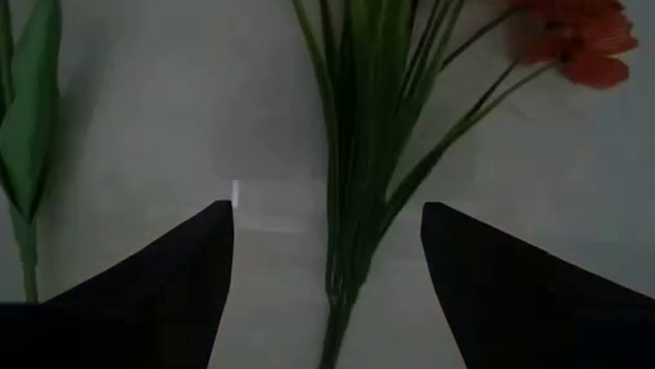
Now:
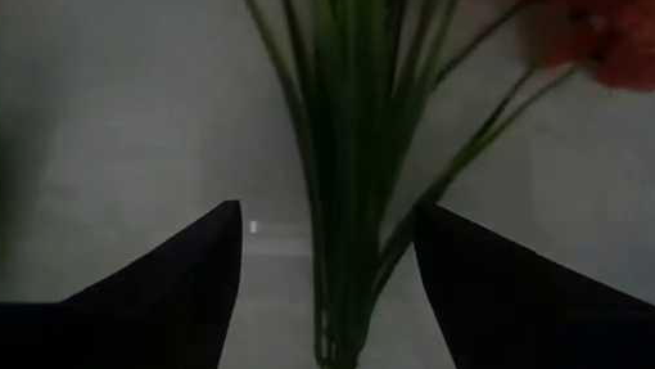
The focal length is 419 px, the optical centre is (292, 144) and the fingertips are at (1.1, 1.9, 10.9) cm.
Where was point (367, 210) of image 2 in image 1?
[383, 161]
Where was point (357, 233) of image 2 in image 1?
[371, 179]
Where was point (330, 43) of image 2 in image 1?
[361, 34]
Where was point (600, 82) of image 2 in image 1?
[565, 79]
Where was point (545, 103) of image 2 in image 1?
[521, 92]
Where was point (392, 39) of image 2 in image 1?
[408, 33]
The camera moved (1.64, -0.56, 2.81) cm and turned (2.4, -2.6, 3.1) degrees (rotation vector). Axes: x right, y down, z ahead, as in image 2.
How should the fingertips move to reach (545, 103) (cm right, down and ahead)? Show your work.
Same point in image 1: (521, 92)
Lens distortion: small
Without the rotation = (521, 92) rotated by (-2.4, 2.6, -3.1) degrees = (542, 96)
Shift in y = 96 − 103 = -7 px, too small to triangulate
Depth by eye ≈ 12.8 cm
Right of the camera = (x − centre x) × depth ÷ focal length = (545 − 292) × 12.8 ÷ 419 = 7.7 cm
Down from the camera = (y − centre y) × depth ÷ focal length = (103 − 144) × 12.8 ÷ 419 = -1.3 cm
Offset = (right, down, depth) − fingertips = (7.7, -1.3, 12.8) − (1.1, 1.9, 10.9) = (6.6, -3.2, 1.9) cm
Would the fingertips close on that exact spot? no
